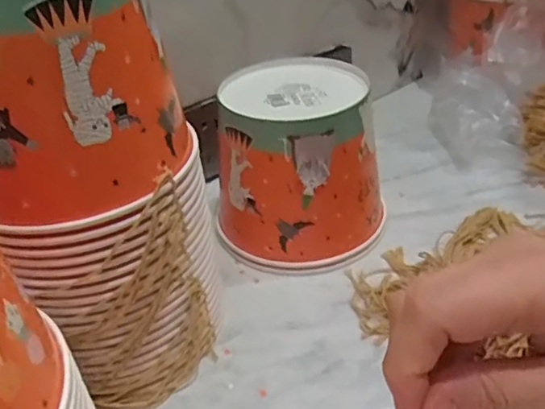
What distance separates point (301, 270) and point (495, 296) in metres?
0.308

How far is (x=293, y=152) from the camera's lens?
1.468ft

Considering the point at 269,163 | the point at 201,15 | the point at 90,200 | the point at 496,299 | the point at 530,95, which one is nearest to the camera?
the point at 496,299

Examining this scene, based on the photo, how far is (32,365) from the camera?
0.254 metres

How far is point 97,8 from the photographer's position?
0.291 metres

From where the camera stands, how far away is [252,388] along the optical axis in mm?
409

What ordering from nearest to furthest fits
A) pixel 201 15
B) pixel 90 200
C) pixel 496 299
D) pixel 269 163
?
pixel 496 299 → pixel 90 200 → pixel 269 163 → pixel 201 15

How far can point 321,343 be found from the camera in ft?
1.435

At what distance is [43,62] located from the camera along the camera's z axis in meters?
0.285

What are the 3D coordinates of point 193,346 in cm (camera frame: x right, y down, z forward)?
(-5.8, 10.4, 41.5)

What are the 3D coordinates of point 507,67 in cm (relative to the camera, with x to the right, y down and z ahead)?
(25.7, -15.0, 62.2)

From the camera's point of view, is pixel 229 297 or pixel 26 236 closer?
pixel 26 236

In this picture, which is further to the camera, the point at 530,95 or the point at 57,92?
the point at 530,95

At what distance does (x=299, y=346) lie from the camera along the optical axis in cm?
43.7

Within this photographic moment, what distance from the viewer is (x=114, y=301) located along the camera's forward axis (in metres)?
0.362

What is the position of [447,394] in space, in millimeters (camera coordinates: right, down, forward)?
(63, 68, 205)

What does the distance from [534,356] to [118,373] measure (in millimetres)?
280

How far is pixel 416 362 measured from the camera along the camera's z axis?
0.195 metres

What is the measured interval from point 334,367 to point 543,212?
0.912 feet

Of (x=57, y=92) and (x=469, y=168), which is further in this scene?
(x=469, y=168)

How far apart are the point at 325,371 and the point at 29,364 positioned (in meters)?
0.225

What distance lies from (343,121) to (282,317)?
165 millimetres
